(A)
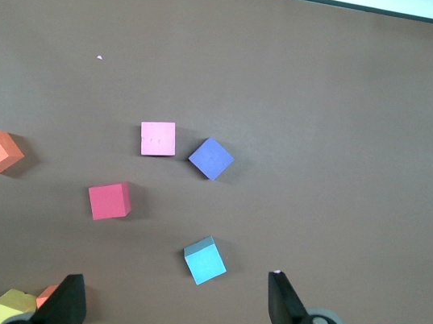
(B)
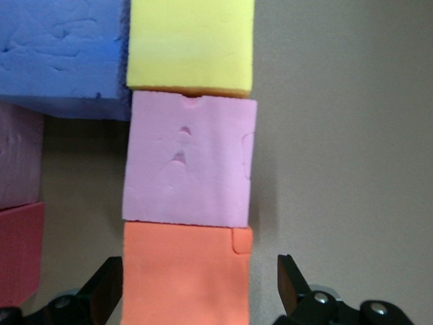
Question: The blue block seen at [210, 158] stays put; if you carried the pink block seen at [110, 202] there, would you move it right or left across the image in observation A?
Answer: right

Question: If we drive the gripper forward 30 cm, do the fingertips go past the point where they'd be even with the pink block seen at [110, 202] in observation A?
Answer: No

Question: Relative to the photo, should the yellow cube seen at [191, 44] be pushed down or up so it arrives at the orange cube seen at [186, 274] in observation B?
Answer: down

